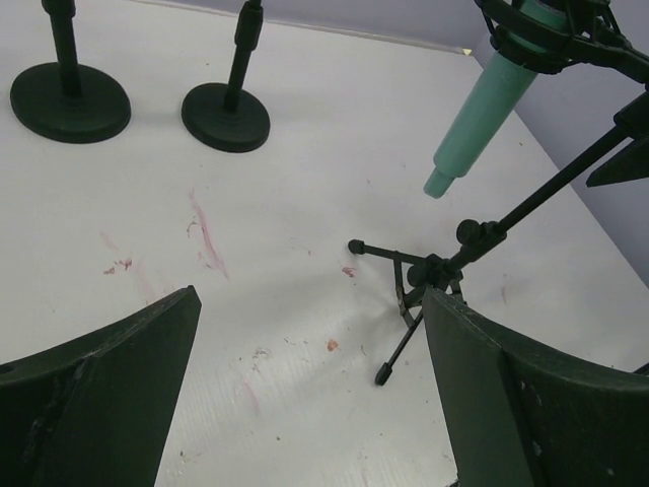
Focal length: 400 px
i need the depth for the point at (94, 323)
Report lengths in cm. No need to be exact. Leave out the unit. 33
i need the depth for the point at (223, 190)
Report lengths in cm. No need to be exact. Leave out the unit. 45
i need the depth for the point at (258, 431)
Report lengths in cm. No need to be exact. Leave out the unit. 33
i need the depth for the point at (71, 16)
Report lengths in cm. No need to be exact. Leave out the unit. 35
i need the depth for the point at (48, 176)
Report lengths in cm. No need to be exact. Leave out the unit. 38
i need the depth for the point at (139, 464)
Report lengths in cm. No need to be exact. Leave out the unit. 10
